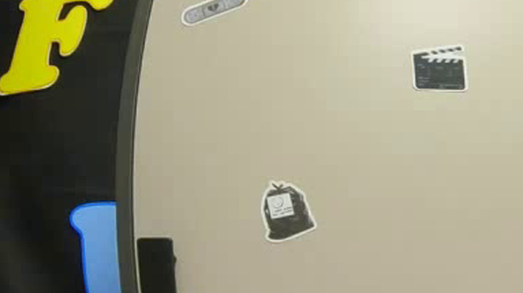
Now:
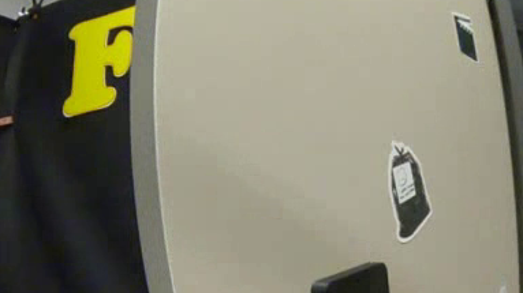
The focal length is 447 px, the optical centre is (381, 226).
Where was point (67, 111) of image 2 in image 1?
[2, 88]
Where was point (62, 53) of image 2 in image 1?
[8, 24]
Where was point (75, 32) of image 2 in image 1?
[27, 2]
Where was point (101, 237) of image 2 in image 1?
[20, 222]
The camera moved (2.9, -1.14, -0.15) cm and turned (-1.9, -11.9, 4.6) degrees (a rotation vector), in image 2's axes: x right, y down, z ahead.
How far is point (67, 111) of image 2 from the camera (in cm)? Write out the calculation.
In image 1: (2, 88)
Lens distortion: too large to triangulate
Depth by eye ≈ 76.8 cm
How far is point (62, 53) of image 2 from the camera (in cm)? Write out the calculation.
In image 1: (8, 24)
Lens distortion: too large to triangulate
Depth by eye ≈ 75.2 cm
